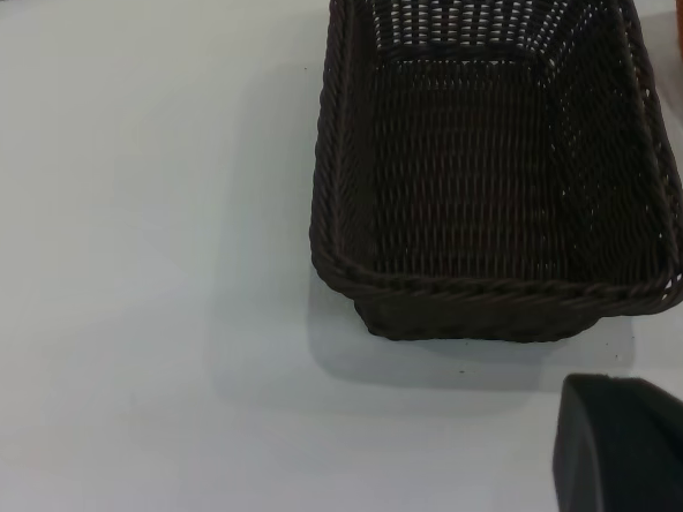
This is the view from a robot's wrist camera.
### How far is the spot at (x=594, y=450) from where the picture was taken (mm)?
The camera is 95 mm from the spot at (x=594, y=450).

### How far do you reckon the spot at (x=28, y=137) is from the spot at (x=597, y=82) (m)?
The distance is about 0.432 m.

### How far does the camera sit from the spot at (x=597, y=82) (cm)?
The camera is 48.8 cm from the spot at (x=597, y=82).

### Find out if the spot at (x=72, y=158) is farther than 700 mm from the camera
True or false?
false

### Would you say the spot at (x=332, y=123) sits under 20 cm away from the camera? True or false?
false

